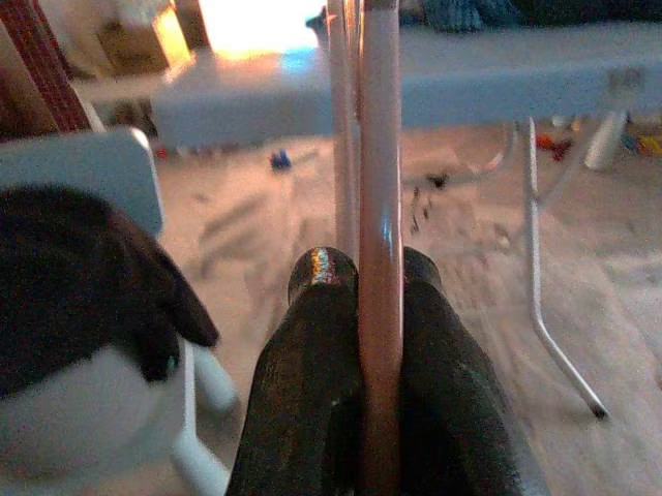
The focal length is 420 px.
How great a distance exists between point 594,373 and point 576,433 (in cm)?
16.8

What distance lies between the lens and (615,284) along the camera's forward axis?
1.162m

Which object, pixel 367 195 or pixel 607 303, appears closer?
pixel 367 195

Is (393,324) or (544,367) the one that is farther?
(544,367)

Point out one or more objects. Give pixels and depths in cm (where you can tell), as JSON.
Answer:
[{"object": "dark garment", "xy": [84, 278], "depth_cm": 43.9}, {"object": "hanger", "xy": [379, 156]}, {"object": "chair", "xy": [92, 164]}]

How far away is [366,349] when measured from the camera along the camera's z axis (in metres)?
0.062

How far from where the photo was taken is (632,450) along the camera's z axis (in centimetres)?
80.4

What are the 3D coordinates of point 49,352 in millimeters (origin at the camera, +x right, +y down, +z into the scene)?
(-271, 100, 397)

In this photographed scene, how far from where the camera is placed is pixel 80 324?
1.380 feet

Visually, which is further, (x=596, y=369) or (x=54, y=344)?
(x=596, y=369)

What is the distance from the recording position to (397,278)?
6.5 cm

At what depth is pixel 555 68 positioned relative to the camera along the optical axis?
0.315 m

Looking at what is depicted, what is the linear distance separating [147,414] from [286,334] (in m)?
0.659

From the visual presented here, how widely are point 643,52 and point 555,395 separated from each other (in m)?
0.784

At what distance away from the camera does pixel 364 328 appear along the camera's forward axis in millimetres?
63

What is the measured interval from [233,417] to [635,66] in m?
0.913

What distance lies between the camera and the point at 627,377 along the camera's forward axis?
925 mm

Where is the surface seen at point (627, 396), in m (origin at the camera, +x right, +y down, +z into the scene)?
(0.624, 0.317, 0.889)
